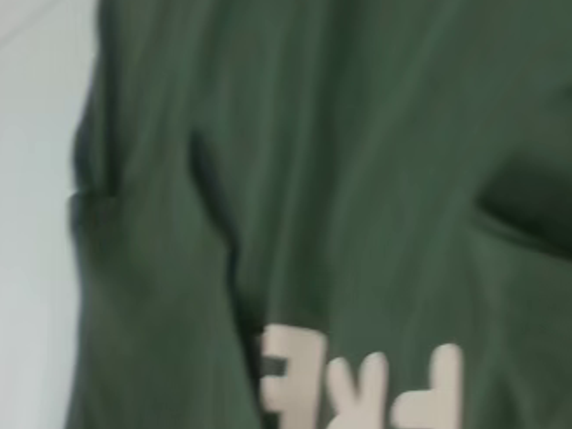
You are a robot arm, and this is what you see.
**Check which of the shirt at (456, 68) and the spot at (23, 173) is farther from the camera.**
The spot at (23, 173)

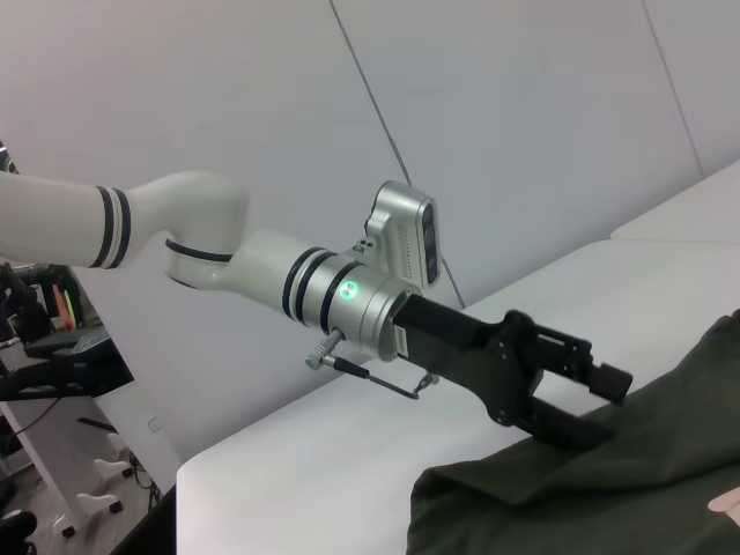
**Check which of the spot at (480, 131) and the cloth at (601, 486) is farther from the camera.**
The spot at (480, 131)

